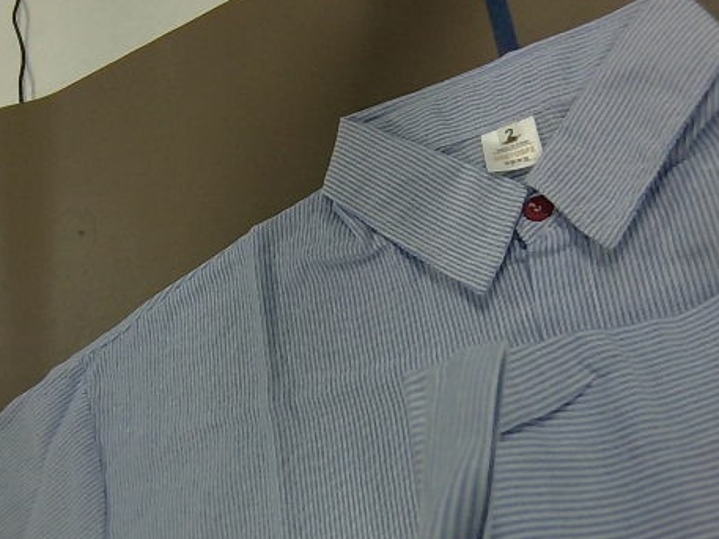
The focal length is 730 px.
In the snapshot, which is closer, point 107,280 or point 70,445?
point 70,445

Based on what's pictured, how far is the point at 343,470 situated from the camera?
1.084ft

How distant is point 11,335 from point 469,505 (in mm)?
370

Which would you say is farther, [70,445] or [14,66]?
[14,66]

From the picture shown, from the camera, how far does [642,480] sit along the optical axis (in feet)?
0.841

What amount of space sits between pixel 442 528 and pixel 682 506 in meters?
0.117

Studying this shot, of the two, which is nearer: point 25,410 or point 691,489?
point 691,489

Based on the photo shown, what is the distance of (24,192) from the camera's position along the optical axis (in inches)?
19.27

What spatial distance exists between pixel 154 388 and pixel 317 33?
219 mm

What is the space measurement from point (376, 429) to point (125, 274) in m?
0.191

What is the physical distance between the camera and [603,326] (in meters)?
0.298

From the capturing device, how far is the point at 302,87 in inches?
16.22

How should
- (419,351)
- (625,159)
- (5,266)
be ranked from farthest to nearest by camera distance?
1. (5,266)
2. (419,351)
3. (625,159)

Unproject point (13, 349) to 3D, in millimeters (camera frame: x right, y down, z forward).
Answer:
(-217, 50, 451)

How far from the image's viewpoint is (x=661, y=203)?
1.004 feet

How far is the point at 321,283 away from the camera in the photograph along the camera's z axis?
1.198ft

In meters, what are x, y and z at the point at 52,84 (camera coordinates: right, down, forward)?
(-0.288, -0.174, 0.686)

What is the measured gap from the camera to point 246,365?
14.66 inches

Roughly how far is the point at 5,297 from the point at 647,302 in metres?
0.386

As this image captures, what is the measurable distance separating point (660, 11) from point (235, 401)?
0.876 feet

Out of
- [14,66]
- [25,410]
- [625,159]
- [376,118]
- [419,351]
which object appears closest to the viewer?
[625,159]

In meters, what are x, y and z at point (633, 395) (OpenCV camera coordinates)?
(0.104, 0.048, 0.275)

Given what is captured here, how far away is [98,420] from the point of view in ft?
1.323
